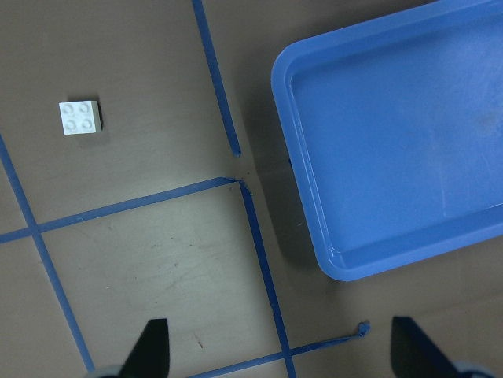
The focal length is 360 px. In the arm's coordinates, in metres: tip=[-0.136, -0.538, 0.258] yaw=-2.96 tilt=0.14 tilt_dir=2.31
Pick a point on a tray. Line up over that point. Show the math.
Tray: at (393, 157)
Spot straight below the gripper: (247, 190)
Error right in the picture ≈ 0.169 m
Error up in the picture ≈ 0.034 m
Picture right, in the arm's axes = (cos(yaw), sin(yaw)) = (cos(-2.96), sin(-2.96)) = (-0.984, -0.181)
Picture up, in the arm's axes = (-sin(yaw), cos(yaw)) = (0.181, -0.984)
Move = error right × picture right + error up × picture up = 0.169 × (-0.984, -0.181) + 0.034 × (0.181, -0.984) = (-0.160, -0.064) m
New position = tip + move = (-0.136, -0.538) + (-0.160, -0.064) = (-0.296, -0.602) m
Distance to move = √((-0.160)² + (-0.064)²) = 0.172 m
Already lined up (within 0.02 m)? 0.172 ≥ 0.02, so no
